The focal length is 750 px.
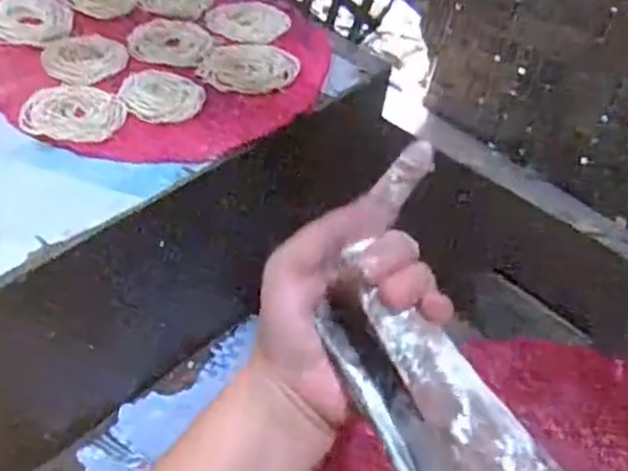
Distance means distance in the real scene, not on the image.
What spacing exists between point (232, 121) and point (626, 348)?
1.397 feet

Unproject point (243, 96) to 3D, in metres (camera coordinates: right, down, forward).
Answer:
(-0.062, -0.122, 0.655)

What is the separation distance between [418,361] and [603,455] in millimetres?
237

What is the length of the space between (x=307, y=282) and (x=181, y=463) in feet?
0.33

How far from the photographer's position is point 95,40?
69.2cm

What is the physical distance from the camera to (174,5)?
2.475 feet

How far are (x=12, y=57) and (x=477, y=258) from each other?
0.48 metres

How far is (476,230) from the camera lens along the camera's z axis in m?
0.76

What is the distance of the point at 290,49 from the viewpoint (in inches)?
28.39

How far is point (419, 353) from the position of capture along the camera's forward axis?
0.32 meters

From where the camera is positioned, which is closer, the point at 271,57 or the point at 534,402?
the point at 534,402

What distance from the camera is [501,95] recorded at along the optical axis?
87.6 cm

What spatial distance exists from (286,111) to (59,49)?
0.22 metres

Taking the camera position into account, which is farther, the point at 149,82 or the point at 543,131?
the point at 543,131

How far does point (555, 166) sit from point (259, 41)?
36.9 centimetres

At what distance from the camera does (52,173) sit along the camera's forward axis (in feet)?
1.83

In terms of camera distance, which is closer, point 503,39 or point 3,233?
point 3,233

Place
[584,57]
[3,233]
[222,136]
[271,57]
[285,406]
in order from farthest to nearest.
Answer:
[584,57] → [271,57] → [222,136] → [3,233] → [285,406]

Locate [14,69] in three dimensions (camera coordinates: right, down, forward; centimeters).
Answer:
(-26.1, -14.5, 63.9)

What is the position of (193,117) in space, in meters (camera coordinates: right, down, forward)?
(-0.102, -0.099, 0.627)

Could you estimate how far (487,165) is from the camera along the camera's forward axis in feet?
2.82

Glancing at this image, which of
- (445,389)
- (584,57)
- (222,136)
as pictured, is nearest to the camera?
(445,389)

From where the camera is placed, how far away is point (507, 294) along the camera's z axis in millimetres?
764
